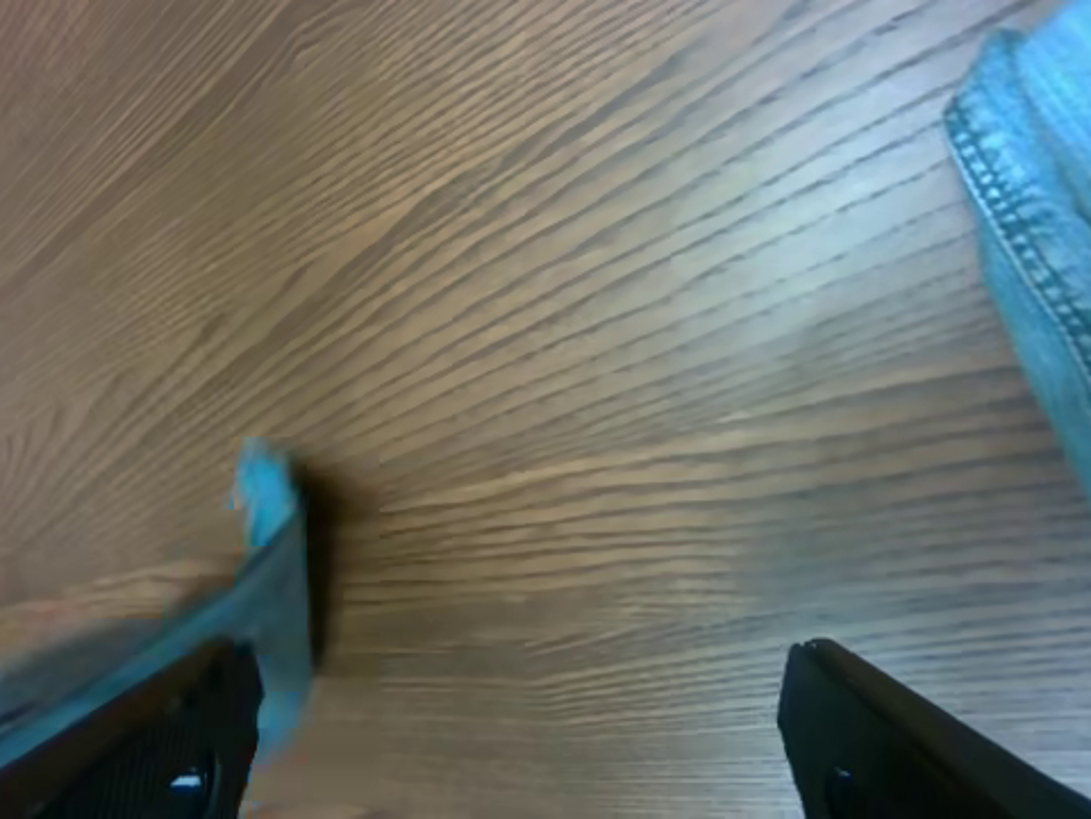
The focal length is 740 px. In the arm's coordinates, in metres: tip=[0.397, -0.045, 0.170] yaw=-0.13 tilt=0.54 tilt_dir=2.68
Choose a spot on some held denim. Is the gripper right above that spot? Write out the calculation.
Held denim: at (269, 578)
Where the gripper would land: (784, 394)
Offset right in the picture ≈ -0.244 m
Offset up in the picture ≈ -0.128 m
Picture right, in the arm's axes = (cos(yaw), sin(yaw)) = (cos(-0.13), sin(-0.13)) = (0.992, -0.130)
Picture up, in the arm's axes = (-sin(yaw), cos(yaw)) = (0.130, 0.992)
Move = offset right × picture right + offset up × picture up = -0.244 × (0.992, -0.130) + (-0.128) × (0.130, 0.992) = (-0.259, -0.095) m
Goal = tip + move = (0.397, -0.045) + (-0.259, -0.095) = (0.138, -0.140) m
Distance to move = √((-0.259)² + (-0.095)²) = 0.276 m
Lined up (within 0.02 m)? 0.276 ≥ 0.02, so no
